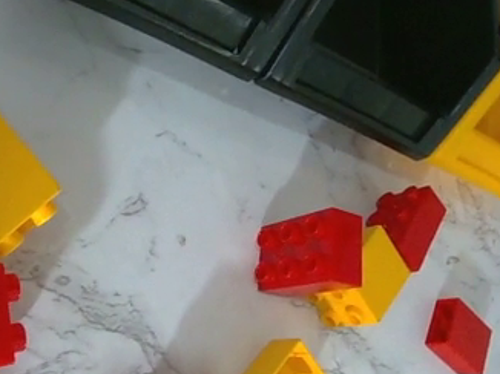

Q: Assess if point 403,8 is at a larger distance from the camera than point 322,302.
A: yep
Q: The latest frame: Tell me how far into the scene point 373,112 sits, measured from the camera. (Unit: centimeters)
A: 31.1 cm
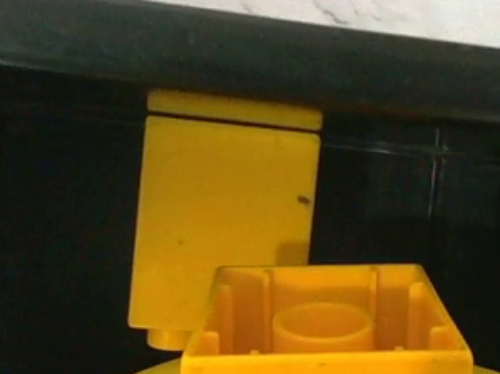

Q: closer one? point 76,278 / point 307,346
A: point 307,346
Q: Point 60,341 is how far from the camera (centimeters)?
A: 15.1 cm
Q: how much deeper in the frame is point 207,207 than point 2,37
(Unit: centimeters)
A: 4.5 cm
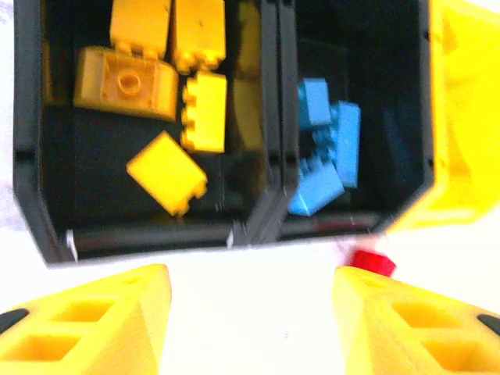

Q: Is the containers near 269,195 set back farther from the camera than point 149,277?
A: yep
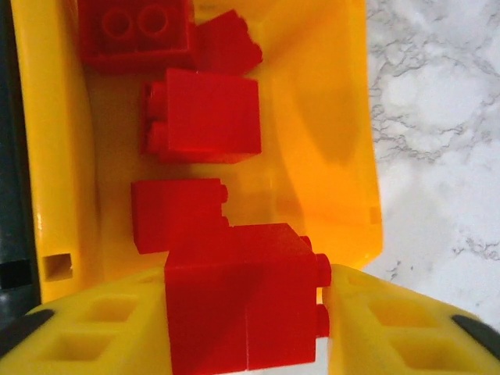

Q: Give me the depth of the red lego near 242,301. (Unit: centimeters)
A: 7.9 cm
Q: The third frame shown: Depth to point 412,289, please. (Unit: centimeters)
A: 7.4 cm
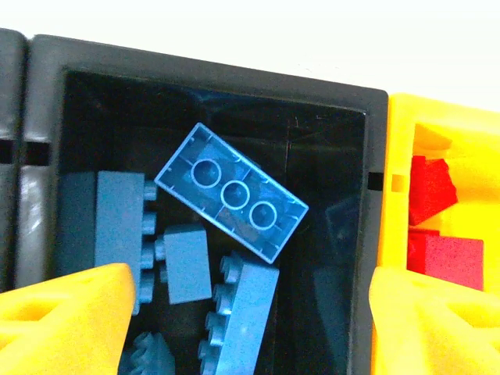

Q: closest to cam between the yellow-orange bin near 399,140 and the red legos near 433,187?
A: the yellow-orange bin
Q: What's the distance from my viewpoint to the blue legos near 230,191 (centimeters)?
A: 13.8 cm
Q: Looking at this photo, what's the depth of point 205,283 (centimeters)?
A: 14.2 cm
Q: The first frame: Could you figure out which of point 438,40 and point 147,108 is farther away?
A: point 438,40
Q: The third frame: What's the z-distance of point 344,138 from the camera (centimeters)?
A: 23.7 cm
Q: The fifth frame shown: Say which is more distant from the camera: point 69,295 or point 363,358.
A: point 363,358
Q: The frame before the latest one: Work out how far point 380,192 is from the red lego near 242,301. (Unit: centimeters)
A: 18.5 cm
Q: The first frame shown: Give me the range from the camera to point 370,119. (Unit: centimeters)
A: 30.9 cm
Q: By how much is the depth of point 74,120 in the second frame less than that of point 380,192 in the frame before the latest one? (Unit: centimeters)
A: 8.1 cm
